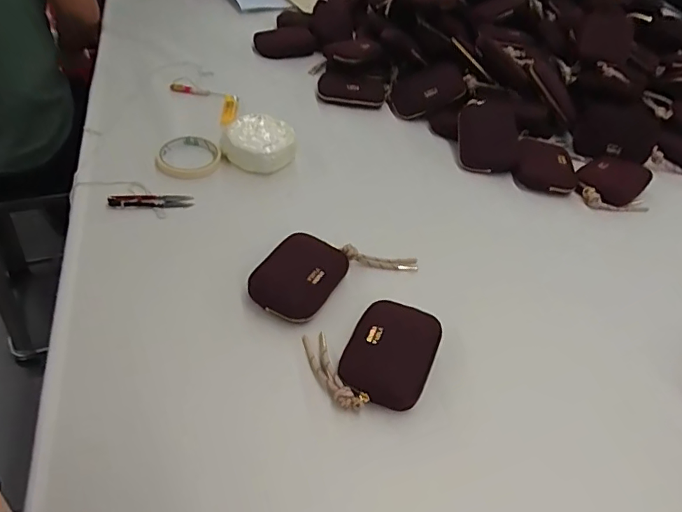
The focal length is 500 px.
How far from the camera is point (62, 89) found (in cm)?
98.2

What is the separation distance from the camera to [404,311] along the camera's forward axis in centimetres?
53.9

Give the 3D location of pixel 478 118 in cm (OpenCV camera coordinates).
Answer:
(21.7, -21.9, 82.5)

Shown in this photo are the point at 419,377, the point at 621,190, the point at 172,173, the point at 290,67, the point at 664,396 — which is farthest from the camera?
the point at 290,67

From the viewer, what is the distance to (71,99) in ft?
3.237

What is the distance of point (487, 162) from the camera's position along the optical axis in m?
0.782

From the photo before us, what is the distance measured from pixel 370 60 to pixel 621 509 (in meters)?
0.777

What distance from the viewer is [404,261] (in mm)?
616

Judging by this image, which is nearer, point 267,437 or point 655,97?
point 267,437

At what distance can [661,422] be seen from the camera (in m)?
0.510

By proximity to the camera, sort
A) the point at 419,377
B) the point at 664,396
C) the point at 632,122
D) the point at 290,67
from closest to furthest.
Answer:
1. the point at 419,377
2. the point at 664,396
3. the point at 632,122
4. the point at 290,67

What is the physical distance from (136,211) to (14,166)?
0.580 metres

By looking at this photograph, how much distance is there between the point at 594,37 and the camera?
930 mm

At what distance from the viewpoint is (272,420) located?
1.707 feet

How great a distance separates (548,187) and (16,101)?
3.338 ft

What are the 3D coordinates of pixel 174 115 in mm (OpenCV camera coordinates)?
(-301, -251, 877)

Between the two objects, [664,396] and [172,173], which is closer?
[664,396]

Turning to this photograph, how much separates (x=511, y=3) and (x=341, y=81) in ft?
1.264

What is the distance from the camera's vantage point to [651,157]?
85.2 cm

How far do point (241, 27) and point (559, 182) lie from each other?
0.681 meters

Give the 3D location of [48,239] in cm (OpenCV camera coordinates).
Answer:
(-89.8, -5.0, 145.6)

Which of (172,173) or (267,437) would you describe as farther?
(172,173)

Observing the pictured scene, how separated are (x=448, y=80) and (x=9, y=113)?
0.869 metres
